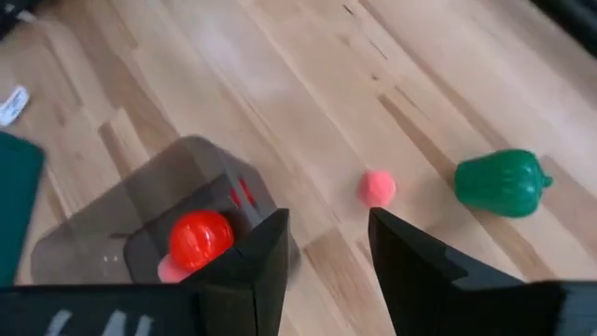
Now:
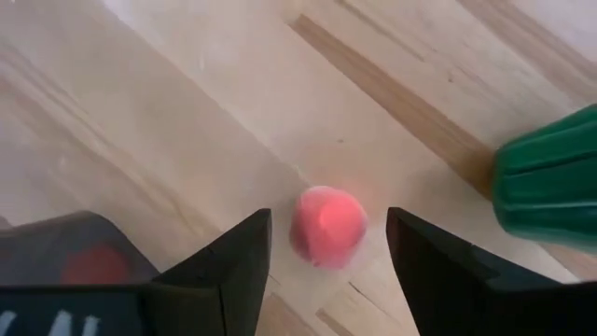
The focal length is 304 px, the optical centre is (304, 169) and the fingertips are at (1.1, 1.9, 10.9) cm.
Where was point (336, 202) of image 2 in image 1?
[383, 174]
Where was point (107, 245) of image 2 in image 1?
[253, 186]
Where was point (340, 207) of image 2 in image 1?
[384, 180]
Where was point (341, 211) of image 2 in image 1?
[385, 181]
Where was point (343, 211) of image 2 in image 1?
[386, 181]
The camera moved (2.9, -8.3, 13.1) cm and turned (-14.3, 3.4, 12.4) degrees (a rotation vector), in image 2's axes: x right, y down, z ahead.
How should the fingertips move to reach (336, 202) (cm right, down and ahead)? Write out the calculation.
Match in image 1: (383, 174)
Lens distortion: small
With the camera's turn undone = (383, 174) rotated by (14.3, -3.4, -12.4) degrees = (357, 82)
Disparity in y = 82 − 202 = -120 px
Pixels from centre = 82 − 169 = -87 px
Depth = (focal length × move down − pixels from centre × move ahead) / disparity = (304 × (-8.3) − (-87) × 13.1) / (-120) = (-2523.2 − (-1139.7)) / (-120) = -1383.5 / (-120) = 11.5 cm
Right of the camera = (x − centre x) × depth / focal length = (336 − 304) × 11.5 / 304 = 1.2 cm
Down from the camera = (y − centre y) × depth / focal length = (202 − 169) × 11.5 / 304 = 1.2 cm
Offset = (right, down, depth) − fingertips = (1.2, 1.2, 11.5) − (1.1, 1.9, 10.9) = (0.1, -0.7, 0.6) cm
Between the fingers? maybe
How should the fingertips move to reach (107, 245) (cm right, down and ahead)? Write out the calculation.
Match in image 1: (253, 186)
Lens distortion: small
With the camera's turn undone = (253, 186) rotated by (14.3, -3.4, -12.4) degrees = (230, 123)
Disparity in x = 230 − 107 = 123 px
Pixels from centre = 230 − 304 = -74 px
Depth = (focal length × move right − pixels from centre × move ahead) / disparity = (304 × 2.9 − (-74) × 13.1) / 123 = (881.6 − (-969.4)) / 123 = 1851 / 123 = 15.0 cm
Right of the camera ≈ -9.9 cm
Down from the camera ≈ 3.8 cm
Offset = (right, down, depth) − fingertips = (-9.9, 3.8, 15.0) − (1.1, 1.9, 10.9) = (-11.0, 1.9, 4.1) cm
Between the fingers? no
